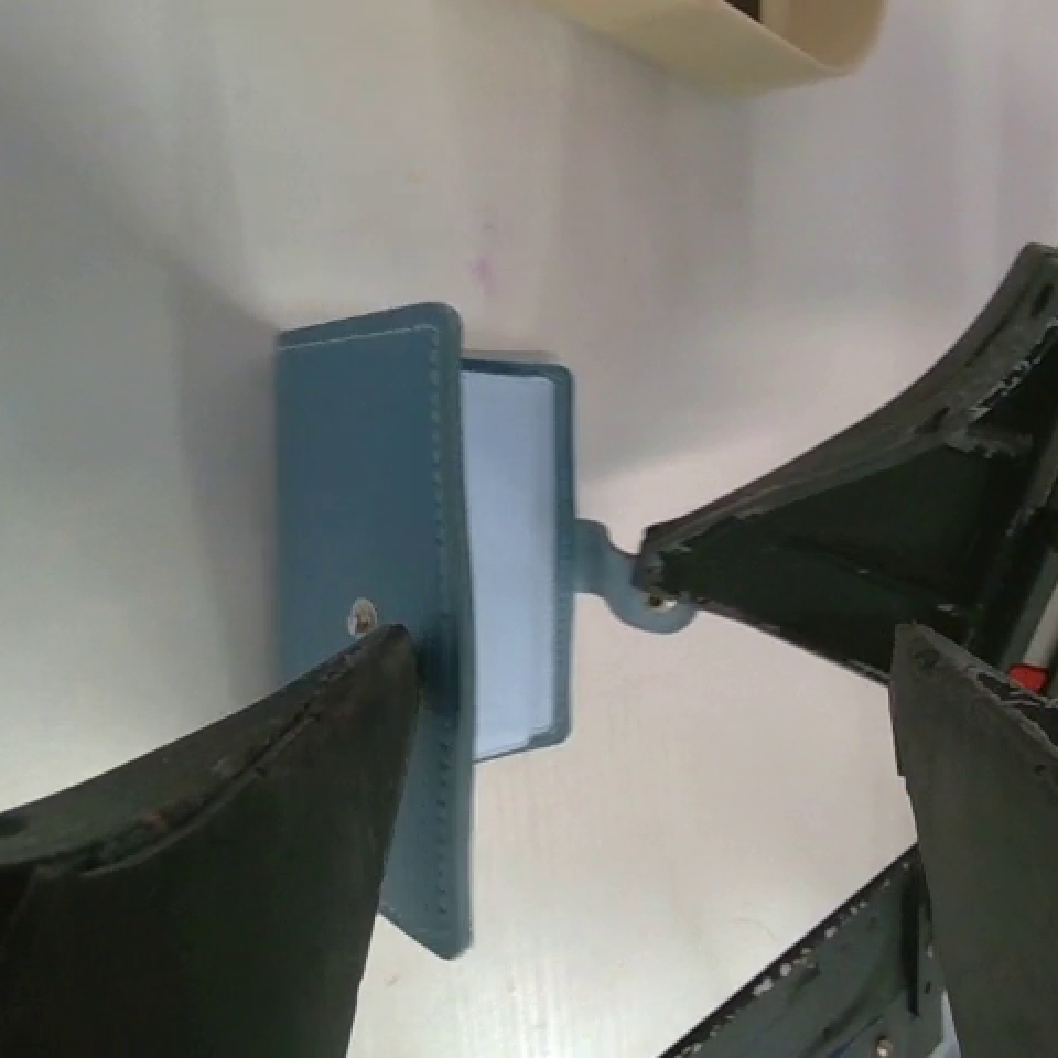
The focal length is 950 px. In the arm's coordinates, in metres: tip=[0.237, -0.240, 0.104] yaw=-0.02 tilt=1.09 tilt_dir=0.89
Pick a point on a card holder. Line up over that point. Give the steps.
Card holder: at (439, 541)
Spot straight below the gripper: (321, 582)
Gap right in the image ≈ -0.022 m, after correcting for the viewing angle (in raw pixels, the point is right of the landing spot)
Gap up in the image ≈ 0.017 m
Image right, in the arm's axes = (cos(yaw), sin(yaw)) = (cos(-0.02), sin(-0.02)) = (1.000, -0.020)
Image up, in the arm's axes = (-sin(yaw), cos(yaw)) = (0.020, 1.000)
Move = gap right · image right + gap up · image up = -0.022 · (1.000, -0.020) + 0.017 · (0.020, 1.000) = (-0.022, 0.017) m
New position = tip + move = (0.237, -0.240) + (-0.022, 0.017) = (0.215, -0.223) m
Length of the move = √((-0.022)² + 0.017²) = 0.028 m
Lined up before moving (within 0.02 m)? 0.028 ≥ 0.02, so no
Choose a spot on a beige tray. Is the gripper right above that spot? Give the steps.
Beige tray: at (783, 42)
Spot straight below the gripper: (321, 582)
Gap right in the image ≈ 0.111 m
Gap up in the image ≈ 0.137 m
Image right, in the arm's axes = (cos(yaw), sin(yaw)) = (cos(-0.02), sin(-0.02)) = (1.000, -0.020)
Image up, in the arm's axes = (-sin(yaw), cos(yaw)) = (0.020, 1.000)
Move = gap right · image right + gap up · image up = 0.111 · (1.000, -0.020) + 0.137 · (0.020, 1.000) = (0.114, 0.135) m
New position = tip + move = (0.237, -0.240) + (0.114, 0.135) = (0.351, -0.105) m
Length of the move = √(0.114² + 0.135²) = 0.177 m
Lined up (within 0.02 m)? 0.177 ≥ 0.02, so no
